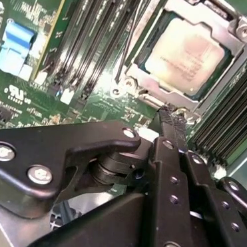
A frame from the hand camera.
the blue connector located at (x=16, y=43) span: 33mm
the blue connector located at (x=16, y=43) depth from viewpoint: 177mm
